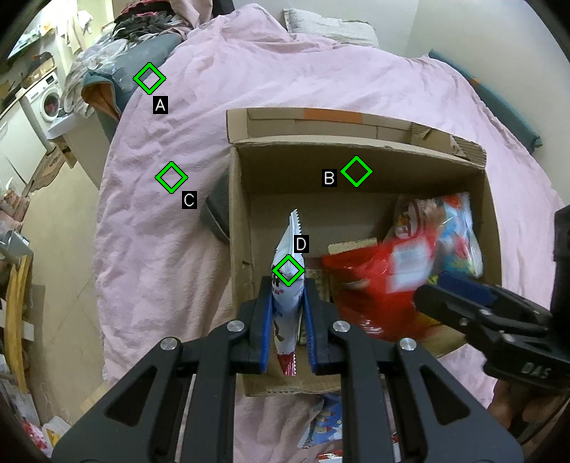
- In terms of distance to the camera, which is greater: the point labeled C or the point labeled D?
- The point labeled C
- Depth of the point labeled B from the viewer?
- 19.4 centimetres
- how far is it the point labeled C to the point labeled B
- 24.9 centimetres
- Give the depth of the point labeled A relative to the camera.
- 26.2 centimetres
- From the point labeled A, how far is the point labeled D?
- 41.0 centimetres
